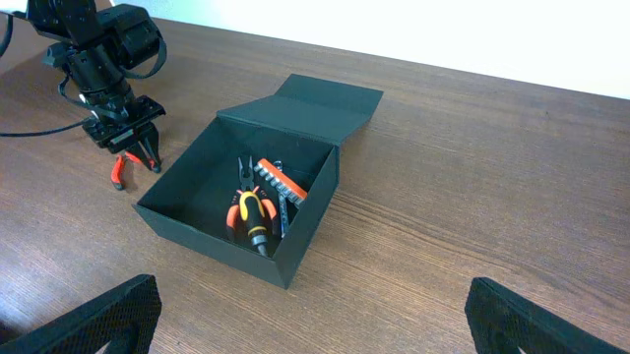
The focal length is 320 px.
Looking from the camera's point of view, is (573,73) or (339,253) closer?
(339,253)

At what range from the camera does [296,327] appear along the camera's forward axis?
362 millimetres

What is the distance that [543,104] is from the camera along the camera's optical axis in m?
0.573

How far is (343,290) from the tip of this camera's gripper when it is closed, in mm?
311

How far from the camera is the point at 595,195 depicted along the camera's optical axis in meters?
0.445

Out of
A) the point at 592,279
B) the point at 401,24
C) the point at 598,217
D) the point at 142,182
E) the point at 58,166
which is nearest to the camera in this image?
the point at 592,279

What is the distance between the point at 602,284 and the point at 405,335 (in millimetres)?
242

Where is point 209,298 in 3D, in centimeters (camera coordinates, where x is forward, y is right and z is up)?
(39.1, -12.7, -15.1)

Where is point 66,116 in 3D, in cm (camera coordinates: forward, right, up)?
(64.9, -50.4, 12.2)

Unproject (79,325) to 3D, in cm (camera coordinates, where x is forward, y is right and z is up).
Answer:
(6.4, -4.7, -3.1)

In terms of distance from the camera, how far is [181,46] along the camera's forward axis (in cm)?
80.3

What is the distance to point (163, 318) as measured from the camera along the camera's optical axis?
37.9 cm

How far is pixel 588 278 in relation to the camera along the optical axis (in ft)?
1.225

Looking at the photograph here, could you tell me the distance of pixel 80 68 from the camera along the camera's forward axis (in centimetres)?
38.5

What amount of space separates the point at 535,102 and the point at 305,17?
507 millimetres

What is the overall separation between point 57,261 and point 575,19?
0.880 meters

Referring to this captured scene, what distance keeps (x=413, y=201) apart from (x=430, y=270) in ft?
0.345

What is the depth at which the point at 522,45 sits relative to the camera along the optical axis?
584 millimetres

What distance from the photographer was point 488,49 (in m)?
0.614

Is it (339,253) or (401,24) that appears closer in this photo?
(339,253)

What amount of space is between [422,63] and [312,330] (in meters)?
0.578

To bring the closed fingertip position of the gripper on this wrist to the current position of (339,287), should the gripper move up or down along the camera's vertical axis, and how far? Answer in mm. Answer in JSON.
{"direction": "down", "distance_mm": 101}

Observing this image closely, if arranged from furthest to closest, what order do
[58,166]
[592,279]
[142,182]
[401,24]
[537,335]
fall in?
[401,24], [58,166], [142,182], [592,279], [537,335]

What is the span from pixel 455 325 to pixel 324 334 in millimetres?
146

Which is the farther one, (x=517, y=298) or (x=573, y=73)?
(x=573, y=73)

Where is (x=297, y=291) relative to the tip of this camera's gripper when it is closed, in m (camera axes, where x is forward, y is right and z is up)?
(0.294, -0.017, -0.106)

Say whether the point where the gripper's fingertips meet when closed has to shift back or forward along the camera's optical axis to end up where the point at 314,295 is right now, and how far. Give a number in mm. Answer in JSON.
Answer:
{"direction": "forward", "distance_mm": 290}
